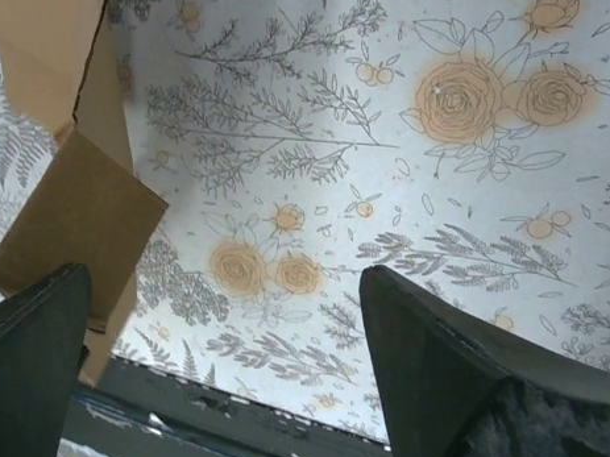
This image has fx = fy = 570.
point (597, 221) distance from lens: 30.1 cm
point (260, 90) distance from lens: 32.2 cm
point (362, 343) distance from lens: 37.2 cm
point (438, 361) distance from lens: 10.3 cm
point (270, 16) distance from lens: 30.3 cm
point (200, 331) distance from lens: 41.1 cm
